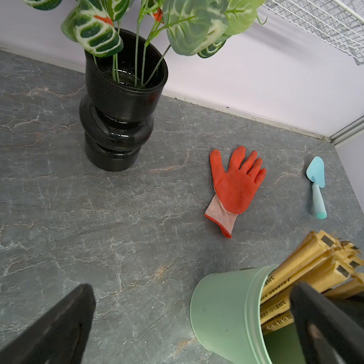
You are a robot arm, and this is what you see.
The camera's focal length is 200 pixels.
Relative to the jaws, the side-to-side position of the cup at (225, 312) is 0.044 m right.
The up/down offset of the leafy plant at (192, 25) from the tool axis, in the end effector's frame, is 0.120 m up.
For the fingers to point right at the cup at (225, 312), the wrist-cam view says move down.
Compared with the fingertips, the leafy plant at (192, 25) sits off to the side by 0.004 m right.
